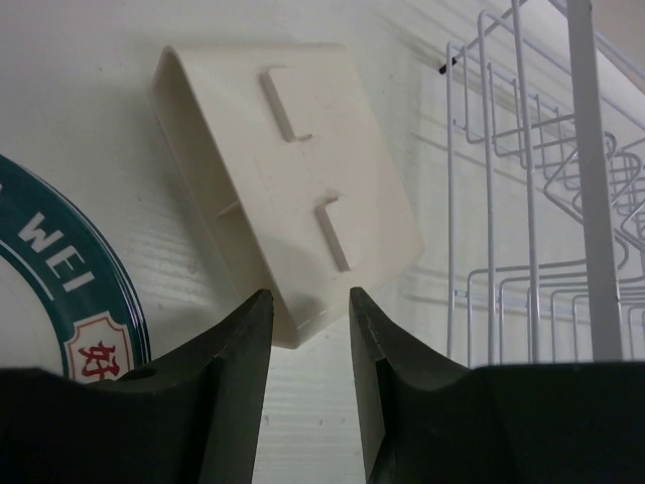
(1) Gust hitting the teal-rimmed plate at pixel (60, 272) on its outward-facing side: would it move right or left in the photo? Answer in JSON.
Solution: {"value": "right"}
(2) Which half of the picture (left or right) would you mask so that the part of the teal-rimmed plate at pixel (60, 272) stays visible? Answer in JSON.
Solution: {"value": "right"}
